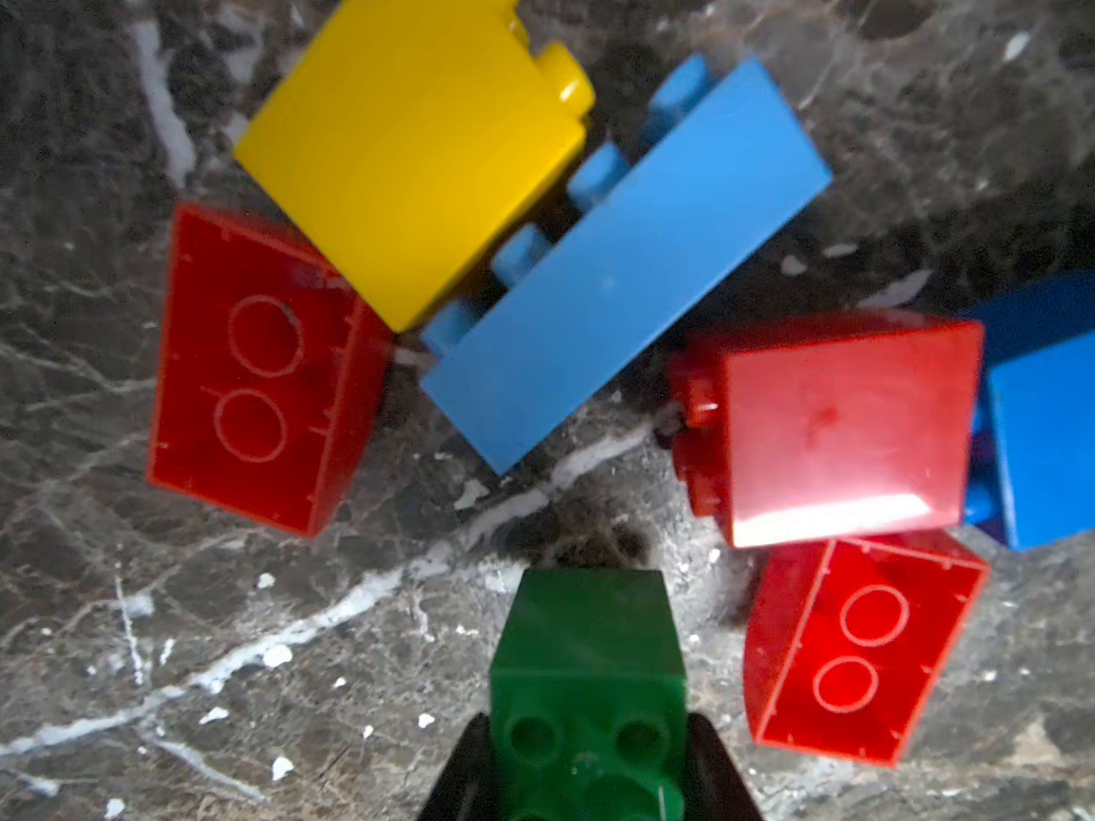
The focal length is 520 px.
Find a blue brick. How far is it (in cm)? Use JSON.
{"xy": [678, 215], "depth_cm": 7.3}
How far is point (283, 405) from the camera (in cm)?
9.2
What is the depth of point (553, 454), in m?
0.117
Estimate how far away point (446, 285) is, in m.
0.077
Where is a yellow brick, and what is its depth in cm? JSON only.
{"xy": [418, 131], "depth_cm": 7.0}
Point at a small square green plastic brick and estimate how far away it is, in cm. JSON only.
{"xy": [586, 661], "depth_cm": 8.3}
